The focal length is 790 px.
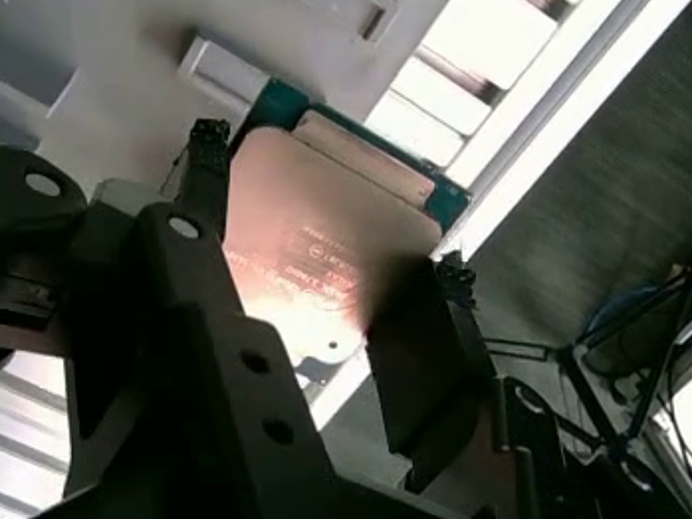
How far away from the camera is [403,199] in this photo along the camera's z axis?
15.0 cm

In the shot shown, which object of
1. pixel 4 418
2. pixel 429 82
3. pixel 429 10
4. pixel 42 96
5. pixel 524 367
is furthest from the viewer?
pixel 524 367

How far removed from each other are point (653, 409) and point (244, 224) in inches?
52.49

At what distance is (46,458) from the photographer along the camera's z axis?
405mm

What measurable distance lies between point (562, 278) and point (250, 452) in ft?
4.590

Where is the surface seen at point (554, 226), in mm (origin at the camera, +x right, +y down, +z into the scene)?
(344, -53, 1361)

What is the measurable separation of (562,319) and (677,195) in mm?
286

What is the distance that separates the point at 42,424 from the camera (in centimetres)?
39.1

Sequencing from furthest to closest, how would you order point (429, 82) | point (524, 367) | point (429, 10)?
point (524, 367) > point (429, 82) > point (429, 10)

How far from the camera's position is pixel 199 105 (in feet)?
1.020

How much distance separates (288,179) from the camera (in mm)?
145

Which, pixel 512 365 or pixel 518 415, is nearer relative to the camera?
pixel 518 415

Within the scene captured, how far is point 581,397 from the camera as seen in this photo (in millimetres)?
1244

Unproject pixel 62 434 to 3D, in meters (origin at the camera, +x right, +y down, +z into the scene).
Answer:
(-0.149, 0.092, 0.397)

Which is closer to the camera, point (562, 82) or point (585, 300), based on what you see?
point (562, 82)

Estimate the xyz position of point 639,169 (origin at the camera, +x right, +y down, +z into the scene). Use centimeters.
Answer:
(46.4, -14.3, 131.7)

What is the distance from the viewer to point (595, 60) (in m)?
0.326

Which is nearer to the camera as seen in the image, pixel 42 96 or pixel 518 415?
pixel 518 415

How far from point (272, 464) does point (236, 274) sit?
0.078 metres

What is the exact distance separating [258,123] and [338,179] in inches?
0.73

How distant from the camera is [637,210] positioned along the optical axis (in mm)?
1356

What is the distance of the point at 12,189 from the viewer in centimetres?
9.8

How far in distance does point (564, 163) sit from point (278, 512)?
1295 mm
